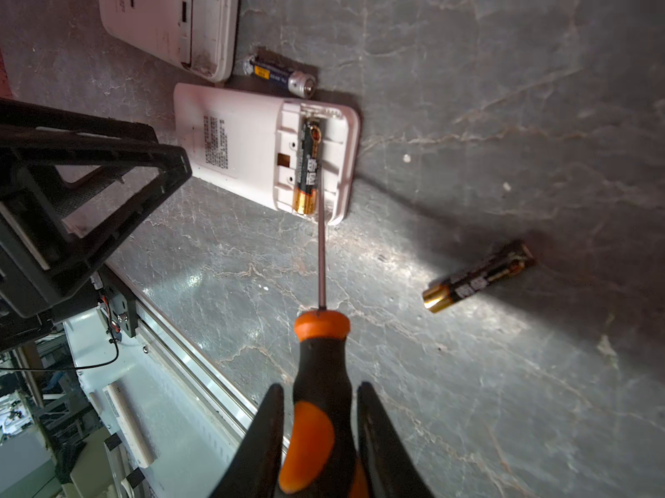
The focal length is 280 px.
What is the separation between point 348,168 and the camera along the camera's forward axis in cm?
13.4

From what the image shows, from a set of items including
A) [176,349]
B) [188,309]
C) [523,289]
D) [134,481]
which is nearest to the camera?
[523,289]

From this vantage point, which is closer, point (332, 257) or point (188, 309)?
point (332, 257)

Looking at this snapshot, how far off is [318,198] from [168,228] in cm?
18.2

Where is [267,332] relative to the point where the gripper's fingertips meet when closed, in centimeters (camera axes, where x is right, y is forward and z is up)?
(-4.3, 11.6, -1.0)

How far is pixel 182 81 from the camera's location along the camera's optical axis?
18.4 cm

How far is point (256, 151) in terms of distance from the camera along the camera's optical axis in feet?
0.470

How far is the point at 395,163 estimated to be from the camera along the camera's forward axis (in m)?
0.125

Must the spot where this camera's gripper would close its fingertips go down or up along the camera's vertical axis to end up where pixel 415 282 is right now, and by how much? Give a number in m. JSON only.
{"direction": "up", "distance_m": 0.034}

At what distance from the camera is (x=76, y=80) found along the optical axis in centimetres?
27.2

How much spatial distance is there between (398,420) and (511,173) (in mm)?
135

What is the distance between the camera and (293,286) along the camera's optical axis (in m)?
0.181

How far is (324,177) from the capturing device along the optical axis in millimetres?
138

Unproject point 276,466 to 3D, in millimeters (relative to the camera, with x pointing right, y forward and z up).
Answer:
(-13, 62, -45)

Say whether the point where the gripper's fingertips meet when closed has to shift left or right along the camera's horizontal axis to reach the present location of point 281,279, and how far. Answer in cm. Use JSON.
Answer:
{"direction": "left", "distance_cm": 2.8}

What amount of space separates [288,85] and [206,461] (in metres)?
0.417

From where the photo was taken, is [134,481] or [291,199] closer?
[291,199]

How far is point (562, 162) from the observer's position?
0.096 m

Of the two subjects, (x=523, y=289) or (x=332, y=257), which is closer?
(x=523, y=289)

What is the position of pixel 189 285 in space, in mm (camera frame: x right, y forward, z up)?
(-135, 257, -32)

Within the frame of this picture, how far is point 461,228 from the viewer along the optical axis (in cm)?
11.8

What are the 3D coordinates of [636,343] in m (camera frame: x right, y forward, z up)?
(0.101, 0.100, -0.029)

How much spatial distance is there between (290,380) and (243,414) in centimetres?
9.6

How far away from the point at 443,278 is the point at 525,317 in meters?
0.032

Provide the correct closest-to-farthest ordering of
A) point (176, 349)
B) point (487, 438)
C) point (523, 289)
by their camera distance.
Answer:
point (523, 289)
point (487, 438)
point (176, 349)

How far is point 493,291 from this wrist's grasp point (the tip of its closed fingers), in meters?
0.082

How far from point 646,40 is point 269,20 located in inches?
5.54
